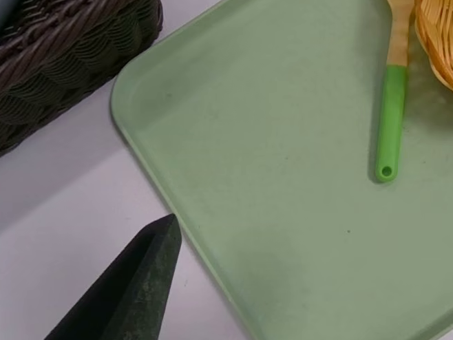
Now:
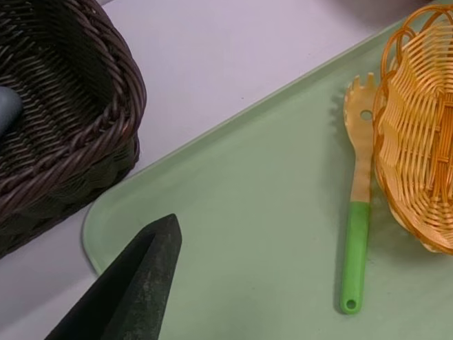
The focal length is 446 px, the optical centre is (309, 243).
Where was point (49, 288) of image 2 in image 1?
[82, 162]
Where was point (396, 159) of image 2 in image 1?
[436, 18]
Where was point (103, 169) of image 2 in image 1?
[128, 30]
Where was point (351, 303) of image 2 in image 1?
[387, 170]
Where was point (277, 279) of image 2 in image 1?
[310, 149]
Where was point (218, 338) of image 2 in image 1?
[252, 208]
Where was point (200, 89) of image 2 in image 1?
out of view
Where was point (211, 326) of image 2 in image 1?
[244, 197]
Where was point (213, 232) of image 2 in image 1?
[242, 103]
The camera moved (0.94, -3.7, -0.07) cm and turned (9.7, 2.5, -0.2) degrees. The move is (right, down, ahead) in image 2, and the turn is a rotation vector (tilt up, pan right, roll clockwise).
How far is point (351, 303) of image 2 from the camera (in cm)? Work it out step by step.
In image 1: (387, 170)
Lens distortion: small
With the camera's turn undone = (387, 170) rotated by (-9.7, -2.5, 0.2) degrees = (366, 247)
Disparity in y = 247 - 303 = -56 px
Pixels from centre = 247 - 243 = 4 px
Depth = (focal length * move down - pixels from centre * move ahead) / disparity = (446 * (-3.7) - 4 * (-0.07)) / (-56) = (-1650.2 - (-0.28)) / (-56) = -1649.92 / (-56) = 29.5 cm
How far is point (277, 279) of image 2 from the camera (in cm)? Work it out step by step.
In image 1: (310, 149)
Lens distortion: small
With the camera's turn undone = (310, 149) rotated by (-9.7, -2.5, 0.2) degrees = (291, 226)
Disparity in y = 226 - 279 = -53 px
Pixels from centre = 226 - 243 = -17 px
Depth = (focal length * move down - pixels from centre * move ahead) / disparity = (446 * (-3.7) - (-17) * (-0.07)) / (-53) = (-1650.2 - 1.19) / (-53) = -1651.39 / (-53) = 31.2 cm
